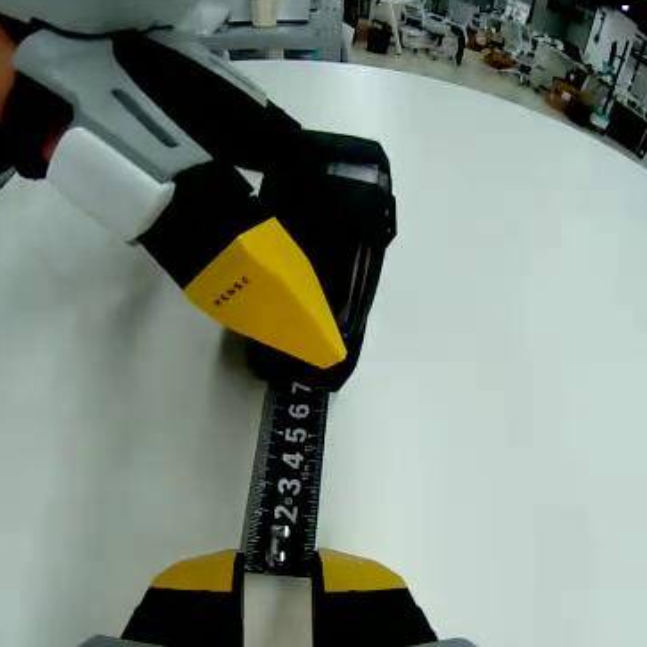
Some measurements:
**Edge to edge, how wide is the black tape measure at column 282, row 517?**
around 2.2 cm

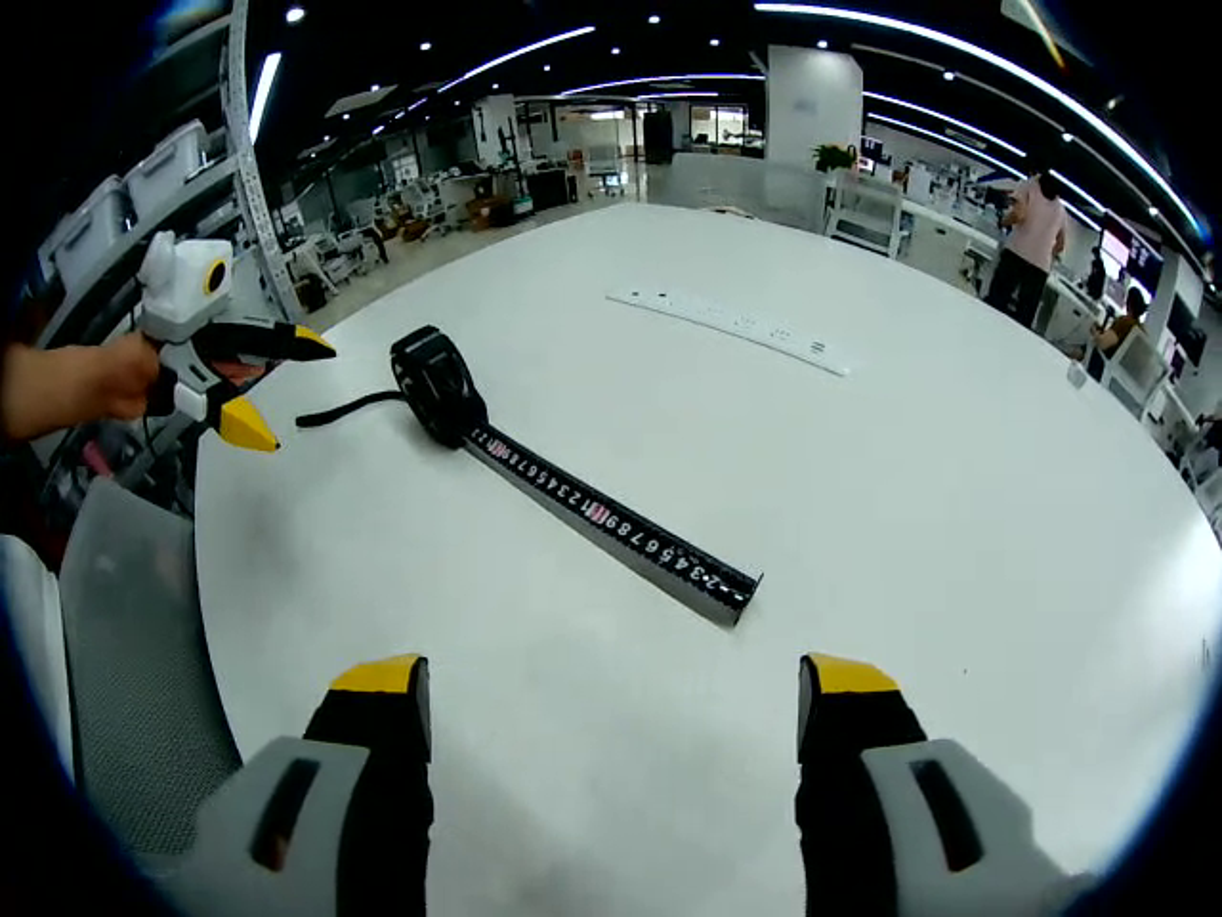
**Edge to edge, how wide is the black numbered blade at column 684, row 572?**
around 2.6 cm

